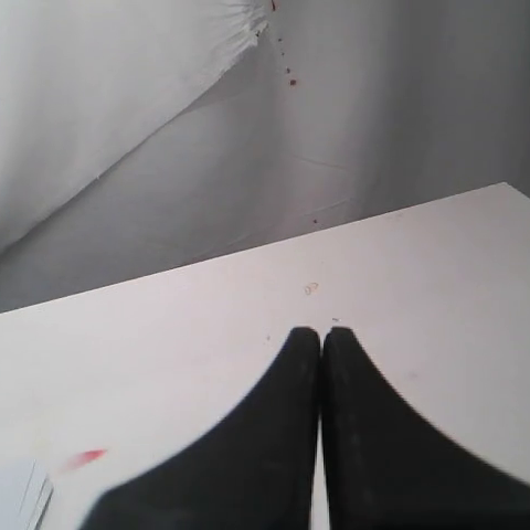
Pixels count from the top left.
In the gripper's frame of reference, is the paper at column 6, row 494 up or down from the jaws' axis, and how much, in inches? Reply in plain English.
The TCP, moving up or down in the gripper frame to center on the paper at column 6, row 494, needs to go 9.2 in down.
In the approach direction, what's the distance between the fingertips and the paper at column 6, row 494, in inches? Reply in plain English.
In the gripper's forward direction, the gap from the tips to the paper at column 6, row 494 measures 8.2 in.
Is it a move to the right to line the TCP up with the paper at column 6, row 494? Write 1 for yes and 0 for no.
0
